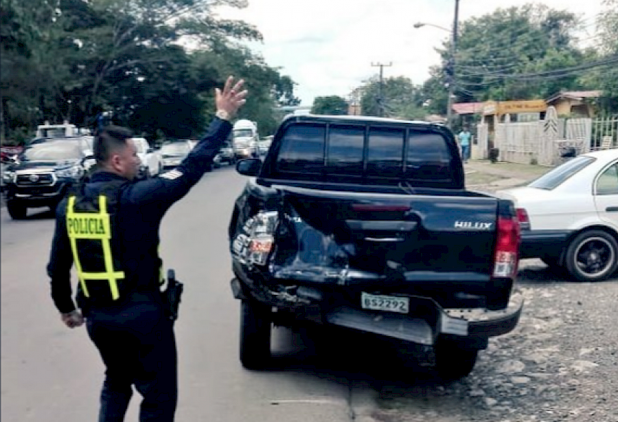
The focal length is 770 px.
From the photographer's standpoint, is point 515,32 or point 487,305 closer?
point 487,305

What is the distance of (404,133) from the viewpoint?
6.72 meters

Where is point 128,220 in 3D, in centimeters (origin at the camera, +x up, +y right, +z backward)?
(-4, -77, -330)

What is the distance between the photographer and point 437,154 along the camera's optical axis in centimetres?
684

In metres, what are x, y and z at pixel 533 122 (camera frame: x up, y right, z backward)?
(3.11, 7.90, -27.25)

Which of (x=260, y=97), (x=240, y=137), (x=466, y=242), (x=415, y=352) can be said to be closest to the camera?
(x=466, y=242)

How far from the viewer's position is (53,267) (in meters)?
3.56

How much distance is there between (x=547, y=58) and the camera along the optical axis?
40.9m

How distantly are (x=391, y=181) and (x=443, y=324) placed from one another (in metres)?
2.16

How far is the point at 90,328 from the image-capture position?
11.4ft

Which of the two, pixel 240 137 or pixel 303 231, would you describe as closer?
pixel 303 231

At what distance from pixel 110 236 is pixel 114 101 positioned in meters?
1.96

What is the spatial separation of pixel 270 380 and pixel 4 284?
2963 mm

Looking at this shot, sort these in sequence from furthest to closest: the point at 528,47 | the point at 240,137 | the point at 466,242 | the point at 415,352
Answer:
the point at 528,47 → the point at 240,137 → the point at 415,352 → the point at 466,242

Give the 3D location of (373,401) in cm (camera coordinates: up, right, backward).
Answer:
(-133, 45, -538)

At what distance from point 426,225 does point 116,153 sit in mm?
2252

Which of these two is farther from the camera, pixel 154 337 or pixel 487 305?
pixel 487 305

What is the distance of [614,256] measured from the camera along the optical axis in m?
9.06

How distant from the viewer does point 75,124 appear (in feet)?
15.3

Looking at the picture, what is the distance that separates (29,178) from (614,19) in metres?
9.09

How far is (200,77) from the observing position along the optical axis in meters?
6.28

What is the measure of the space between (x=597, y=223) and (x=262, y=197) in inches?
208

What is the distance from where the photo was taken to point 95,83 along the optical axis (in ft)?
15.1
